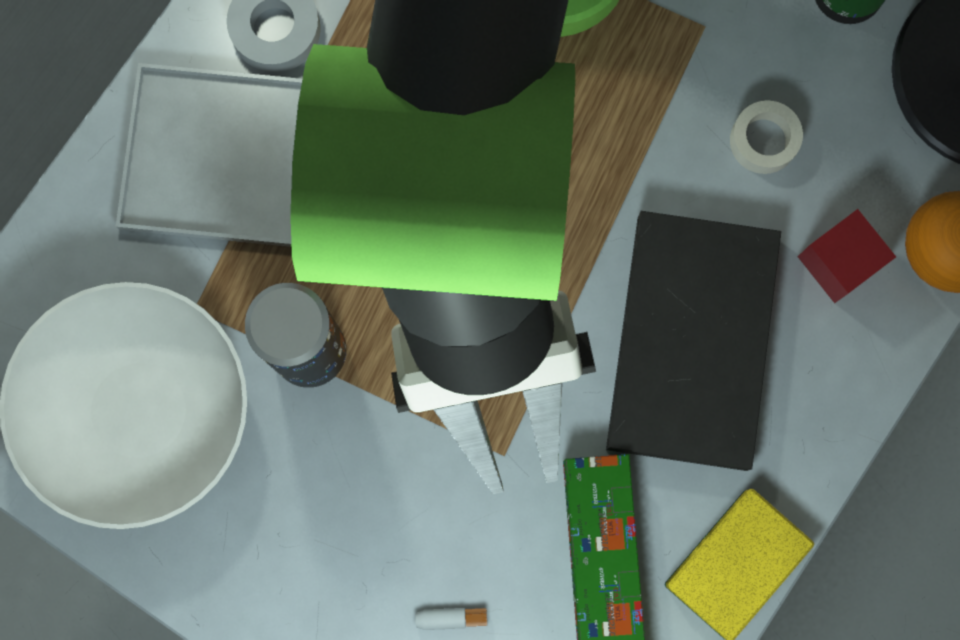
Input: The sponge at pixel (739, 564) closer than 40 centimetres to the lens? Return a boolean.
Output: false
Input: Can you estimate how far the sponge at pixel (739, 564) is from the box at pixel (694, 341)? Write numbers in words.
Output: sixteen centimetres
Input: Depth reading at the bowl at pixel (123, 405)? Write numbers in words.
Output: one hundred nine centimetres
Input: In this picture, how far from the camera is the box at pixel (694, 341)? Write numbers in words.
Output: one hundred seven centimetres
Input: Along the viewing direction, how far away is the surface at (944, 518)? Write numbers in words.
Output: one hundred seventy-two centimetres
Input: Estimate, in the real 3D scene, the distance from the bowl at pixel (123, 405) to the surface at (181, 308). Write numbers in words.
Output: eight centimetres
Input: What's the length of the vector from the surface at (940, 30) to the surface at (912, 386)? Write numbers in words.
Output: twenty-six centimetres
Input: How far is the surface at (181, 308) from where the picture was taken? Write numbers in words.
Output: one hundred seven centimetres
